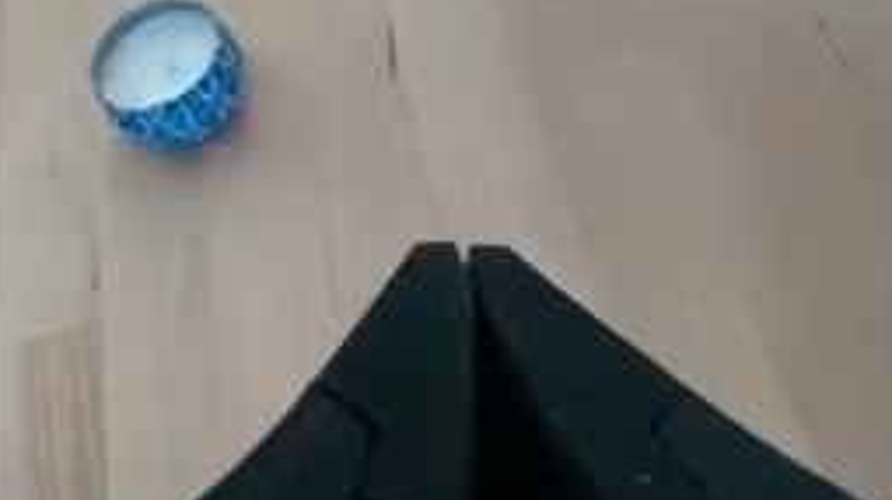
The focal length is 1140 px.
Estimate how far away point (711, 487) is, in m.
0.063
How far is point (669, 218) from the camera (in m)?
0.407
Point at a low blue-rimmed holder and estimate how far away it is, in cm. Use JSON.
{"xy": [166, 57], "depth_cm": 47.3}
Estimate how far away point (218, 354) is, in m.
0.427
